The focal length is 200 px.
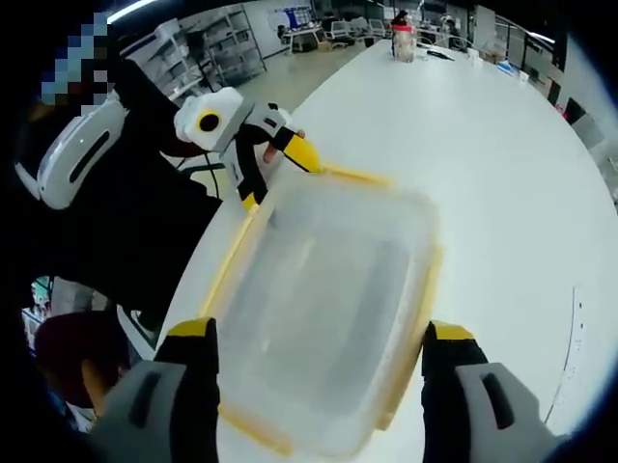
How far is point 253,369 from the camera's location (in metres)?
0.168

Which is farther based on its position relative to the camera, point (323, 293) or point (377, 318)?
point (323, 293)

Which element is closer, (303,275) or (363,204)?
(303,275)

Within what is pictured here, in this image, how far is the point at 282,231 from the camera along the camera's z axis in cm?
24.1

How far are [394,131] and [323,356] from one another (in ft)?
1.112

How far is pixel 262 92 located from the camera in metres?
2.518

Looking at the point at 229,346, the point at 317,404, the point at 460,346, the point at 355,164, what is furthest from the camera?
the point at 355,164

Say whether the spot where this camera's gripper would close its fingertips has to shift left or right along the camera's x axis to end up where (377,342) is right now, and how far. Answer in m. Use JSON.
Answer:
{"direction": "right", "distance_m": 0.041}

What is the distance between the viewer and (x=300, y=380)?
0.514ft

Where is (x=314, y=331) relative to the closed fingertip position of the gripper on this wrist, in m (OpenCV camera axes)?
(-0.016, 0.035, 0.051)

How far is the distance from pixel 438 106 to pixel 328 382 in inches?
20.55

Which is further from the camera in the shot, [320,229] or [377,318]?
[320,229]

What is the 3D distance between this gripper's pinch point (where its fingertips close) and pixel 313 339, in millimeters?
66

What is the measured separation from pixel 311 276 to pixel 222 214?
0.551 ft

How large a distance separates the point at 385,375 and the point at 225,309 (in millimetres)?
182

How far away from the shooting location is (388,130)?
29.9 cm

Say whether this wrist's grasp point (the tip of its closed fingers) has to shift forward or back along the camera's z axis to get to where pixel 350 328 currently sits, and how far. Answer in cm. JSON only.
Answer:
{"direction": "forward", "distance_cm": 4.6}

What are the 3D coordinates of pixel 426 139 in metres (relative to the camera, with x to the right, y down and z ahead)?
(0.177, -0.159, 0.277)

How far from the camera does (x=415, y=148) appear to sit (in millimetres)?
269

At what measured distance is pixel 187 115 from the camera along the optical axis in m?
0.171

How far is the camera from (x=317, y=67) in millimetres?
2798

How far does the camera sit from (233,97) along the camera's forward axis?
0.569ft

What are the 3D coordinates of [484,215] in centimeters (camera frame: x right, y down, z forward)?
(20.9, -2.5, 19.6)

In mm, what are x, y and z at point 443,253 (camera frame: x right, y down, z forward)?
(132, 19, 188)

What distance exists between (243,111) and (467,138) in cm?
36.5

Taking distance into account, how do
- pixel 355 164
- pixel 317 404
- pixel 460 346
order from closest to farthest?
pixel 460 346 → pixel 317 404 → pixel 355 164

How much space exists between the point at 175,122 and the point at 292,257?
231mm
